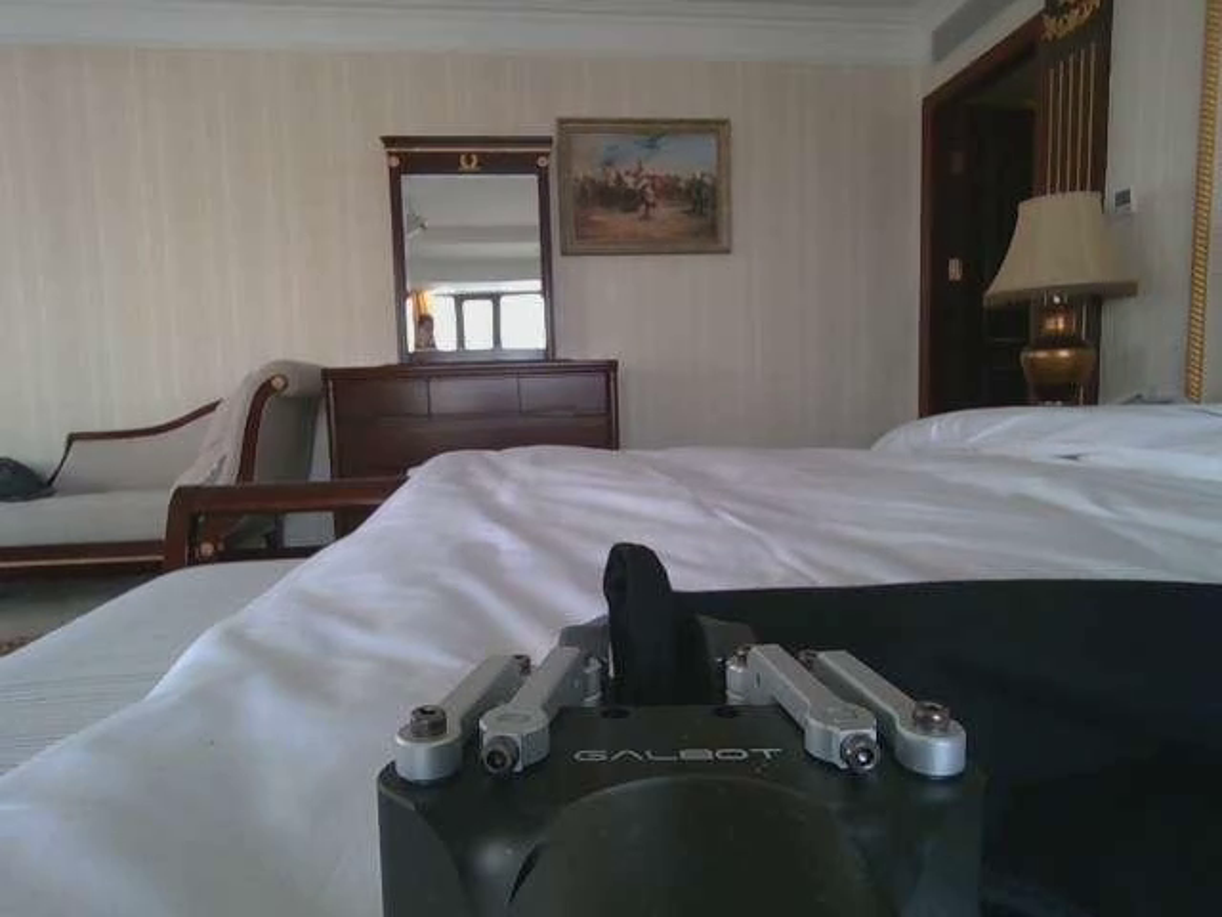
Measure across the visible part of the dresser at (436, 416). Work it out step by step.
Actual span: about 114.8 cm
Edges: (328, 424), (616, 405)
Span in the image = sqrt((616 - 328)^2 + (424 - 405)^2) = 289 px
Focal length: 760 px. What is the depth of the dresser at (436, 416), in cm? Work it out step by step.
Depth = focal length * actual span / span in the image = 760 * 114.8 / 289 = 301.9 cm
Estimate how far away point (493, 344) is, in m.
3.46
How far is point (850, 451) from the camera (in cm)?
145.2
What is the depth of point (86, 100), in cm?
316.8
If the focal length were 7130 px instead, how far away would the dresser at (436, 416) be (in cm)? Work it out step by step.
Depth = focal length * actual span / span in the image = 7130 * 114.8 / 289 = 2832.3 cm
